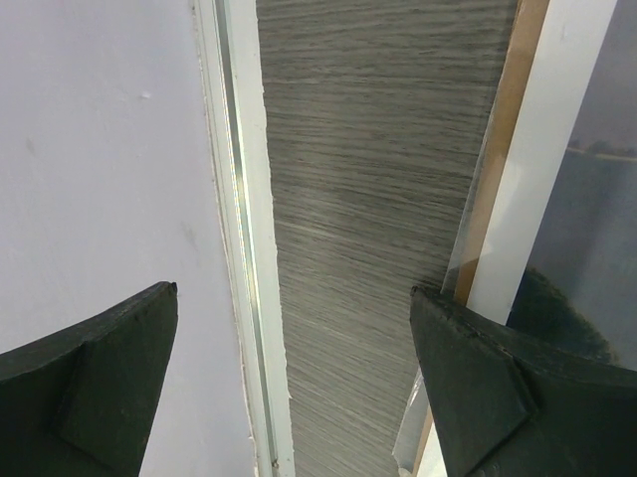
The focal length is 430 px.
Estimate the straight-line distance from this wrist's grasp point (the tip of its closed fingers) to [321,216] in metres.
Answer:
0.033

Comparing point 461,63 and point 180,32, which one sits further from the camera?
point 180,32

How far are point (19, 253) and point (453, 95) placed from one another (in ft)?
0.624

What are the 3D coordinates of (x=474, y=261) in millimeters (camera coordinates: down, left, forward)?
(7, -48, 134)

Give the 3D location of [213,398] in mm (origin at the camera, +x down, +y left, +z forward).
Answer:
(122, 80, 321)

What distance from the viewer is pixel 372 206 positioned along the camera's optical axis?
0.149m

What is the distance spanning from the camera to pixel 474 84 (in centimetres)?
11.5

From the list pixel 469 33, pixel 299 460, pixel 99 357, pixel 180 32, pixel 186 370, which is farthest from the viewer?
pixel 186 370

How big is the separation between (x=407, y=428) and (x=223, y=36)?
0.581 feet

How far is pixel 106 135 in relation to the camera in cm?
20.6

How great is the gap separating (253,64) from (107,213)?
0.116m

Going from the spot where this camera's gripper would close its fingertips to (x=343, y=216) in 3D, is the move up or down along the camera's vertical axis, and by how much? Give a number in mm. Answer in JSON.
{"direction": "up", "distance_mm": 27}

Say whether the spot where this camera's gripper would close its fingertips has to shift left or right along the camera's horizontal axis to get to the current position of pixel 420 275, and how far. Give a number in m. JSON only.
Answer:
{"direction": "right", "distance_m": 0.043}

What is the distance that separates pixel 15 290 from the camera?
18.9cm

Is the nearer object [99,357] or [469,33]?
[99,357]

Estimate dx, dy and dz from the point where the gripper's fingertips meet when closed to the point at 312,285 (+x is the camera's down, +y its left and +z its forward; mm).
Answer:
(1, -5, 35)

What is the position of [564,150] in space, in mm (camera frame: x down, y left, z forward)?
(-22, -61, 108)

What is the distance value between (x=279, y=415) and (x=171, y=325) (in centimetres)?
16.8

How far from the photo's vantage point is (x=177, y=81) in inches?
8.91

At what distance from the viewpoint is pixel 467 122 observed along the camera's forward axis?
12.0 cm

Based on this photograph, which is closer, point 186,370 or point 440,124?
point 440,124

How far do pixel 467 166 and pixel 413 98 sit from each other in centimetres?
2.5

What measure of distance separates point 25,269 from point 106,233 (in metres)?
0.042

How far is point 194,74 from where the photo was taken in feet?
0.765

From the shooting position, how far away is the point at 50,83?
0.177 meters

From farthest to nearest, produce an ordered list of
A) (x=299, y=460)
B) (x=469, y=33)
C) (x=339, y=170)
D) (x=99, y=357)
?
(x=299, y=460) → (x=339, y=170) → (x=469, y=33) → (x=99, y=357)

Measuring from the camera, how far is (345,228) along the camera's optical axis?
0.160 meters
